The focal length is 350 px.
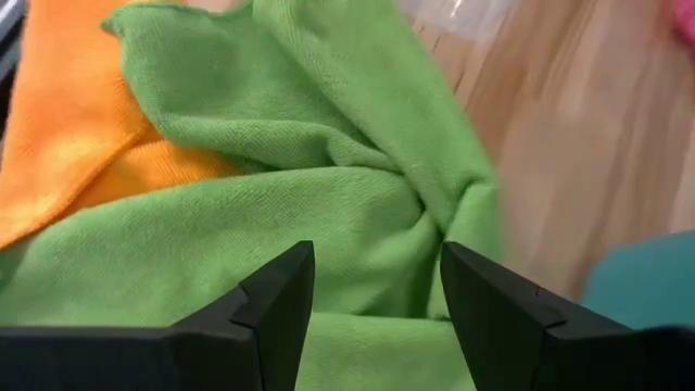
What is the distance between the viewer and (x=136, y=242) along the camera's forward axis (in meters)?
0.16

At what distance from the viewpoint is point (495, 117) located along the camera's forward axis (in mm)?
230

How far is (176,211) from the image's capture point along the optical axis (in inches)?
6.38

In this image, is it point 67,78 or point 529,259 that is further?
point 529,259

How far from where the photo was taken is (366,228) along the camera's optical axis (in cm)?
16.9

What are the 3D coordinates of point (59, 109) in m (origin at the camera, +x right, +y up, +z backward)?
(-0.140, 0.043, -0.167)

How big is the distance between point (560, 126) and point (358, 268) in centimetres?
17.5

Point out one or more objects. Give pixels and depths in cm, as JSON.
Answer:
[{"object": "orange cloth", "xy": [75, 129], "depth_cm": 17.0}, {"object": "green cloth", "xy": [325, 206], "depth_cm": 16.4}]

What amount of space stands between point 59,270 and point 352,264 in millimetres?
137

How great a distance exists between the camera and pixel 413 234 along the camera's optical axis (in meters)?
0.18

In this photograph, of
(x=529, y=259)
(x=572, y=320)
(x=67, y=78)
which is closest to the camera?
(x=572, y=320)

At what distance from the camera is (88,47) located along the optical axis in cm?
16.5

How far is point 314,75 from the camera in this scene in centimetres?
17.8

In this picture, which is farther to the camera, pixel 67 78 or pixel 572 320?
pixel 67 78

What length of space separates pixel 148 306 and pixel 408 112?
0.16 metres

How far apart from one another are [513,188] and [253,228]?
0.529 ft

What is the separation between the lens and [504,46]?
24.0 centimetres

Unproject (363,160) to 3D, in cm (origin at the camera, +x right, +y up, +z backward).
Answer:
(0.7, 1.9, -17.5)
